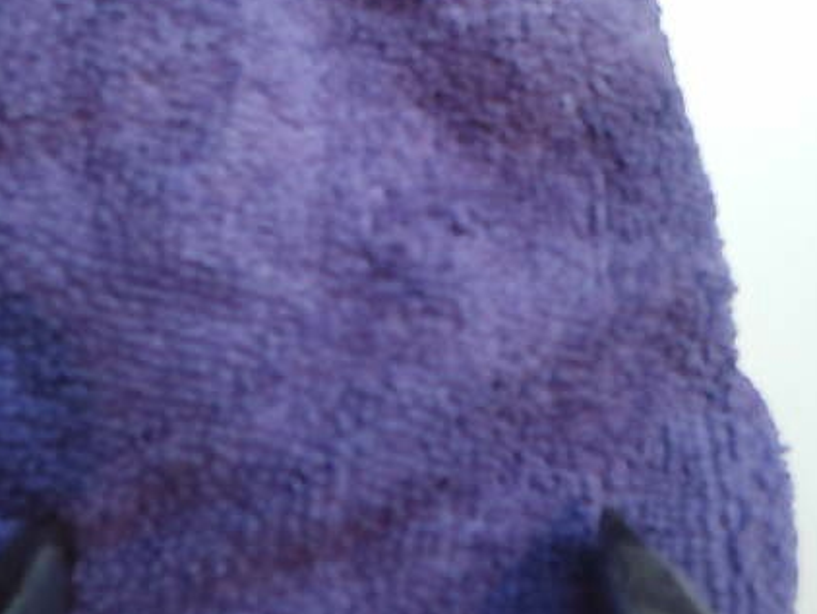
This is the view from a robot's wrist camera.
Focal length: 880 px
I'm teleoperating. How do I nudge the gripper in its own frame to get to the purple rag in centimetres? Format: JSON Use signs: + is right and up and forward.
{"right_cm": -1, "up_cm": 3, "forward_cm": 2}
